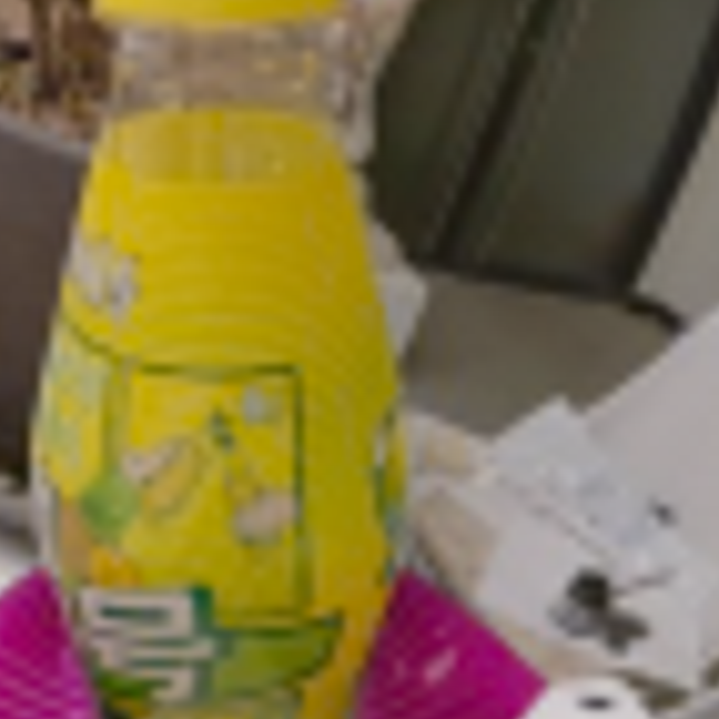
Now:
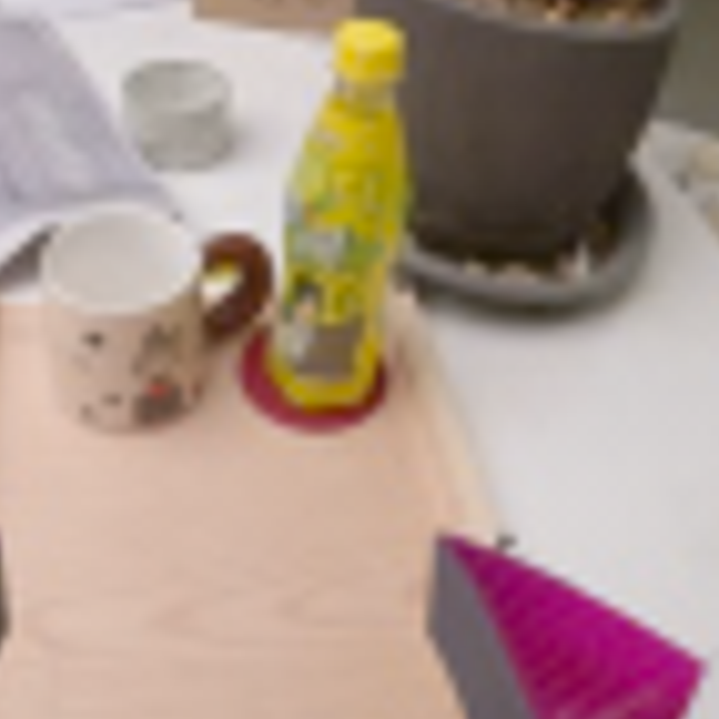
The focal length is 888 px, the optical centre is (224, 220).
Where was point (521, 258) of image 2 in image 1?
hidden
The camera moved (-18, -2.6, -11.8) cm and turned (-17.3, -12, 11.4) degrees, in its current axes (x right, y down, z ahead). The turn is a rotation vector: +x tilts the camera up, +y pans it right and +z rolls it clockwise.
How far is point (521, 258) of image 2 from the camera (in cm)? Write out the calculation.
Same point in image 1: hidden, so can't triangulate
Estimated depth: about 60.1 cm
